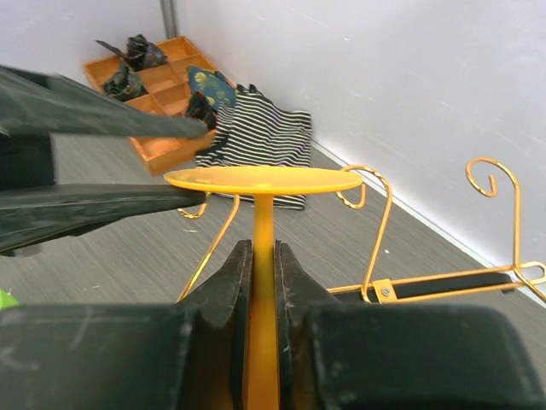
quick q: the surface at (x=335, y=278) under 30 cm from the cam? no
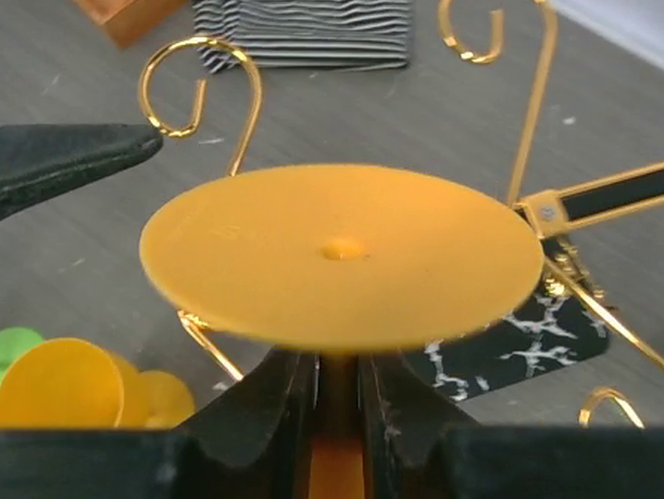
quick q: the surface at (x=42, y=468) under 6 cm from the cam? yes
